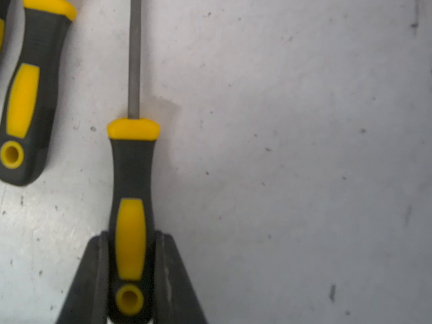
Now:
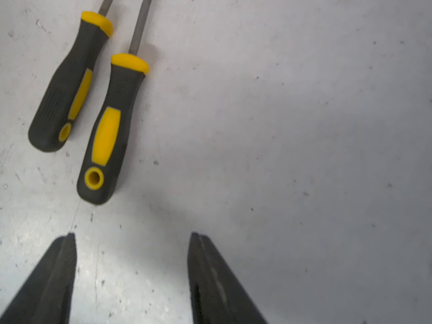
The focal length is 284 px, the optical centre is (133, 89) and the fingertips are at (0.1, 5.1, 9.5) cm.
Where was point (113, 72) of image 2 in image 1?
[28, 18]
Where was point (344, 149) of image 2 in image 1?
[312, 93]
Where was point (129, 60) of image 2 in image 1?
[46, 0]
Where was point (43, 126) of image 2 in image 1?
out of view
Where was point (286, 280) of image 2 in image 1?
[247, 249]
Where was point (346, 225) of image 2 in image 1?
[313, 181]
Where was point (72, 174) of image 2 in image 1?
out of view
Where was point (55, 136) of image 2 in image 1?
out of view
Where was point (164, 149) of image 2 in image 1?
[101, 112]
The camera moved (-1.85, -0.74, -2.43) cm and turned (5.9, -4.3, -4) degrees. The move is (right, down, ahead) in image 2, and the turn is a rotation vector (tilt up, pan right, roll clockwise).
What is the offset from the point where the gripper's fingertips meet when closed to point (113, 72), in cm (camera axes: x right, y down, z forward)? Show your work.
In image 1: (28, 18)
Lens distortion: small
With the camera's turn undone = (28, 18) rotated by (-5.9, 4.3, 4) degrees = (57, 44)
Disparity in x = 57 − 113 = -56 px
Pixels from centre = 57 − 133 = -76 px
Depth = (focal length × move right − pixels from centre × move ahead) ÷ disparity = (284 × (-1.85) − (-76) × (-2.43)) ÷ (-56) = (-525.4 − 184.68) ÷ (-56) = -710.08 ÷ (-56) = 12.7 cm
Right of the camera = (x − centre x) × depth ÷ focal length = (113 − 133) × 12.7 ÷ 284 = -0.9 cm
Down from the camera = (y − centre y) × depth ÷ focal length = (72 − 89) × 12.7 ÷ 284 = -0.8 cm
Offset = (right, down, depth) − fingertips = (-0.9, -0.8, 12.7) − (0.1, 5.1, 9.5) = (-1.0, -5.9, 3.2) cm
Between the fingers? no
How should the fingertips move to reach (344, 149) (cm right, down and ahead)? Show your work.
In image 1: (312, 93)
Lens distortion: small, but non-square pixels can throw off triangulation
Depth by eye ≈ 11.1 cm
Right of the camera ≈ 8.3 cm
Down from the camera ≈ 2.2 cm
Offset = (right, down, depth) − fingertips = (8.3, 2.2, 11.1) − (0.1, 5.1, 9.5) = (8.2, -2.9, 1.6) cm
Between the fingers? no
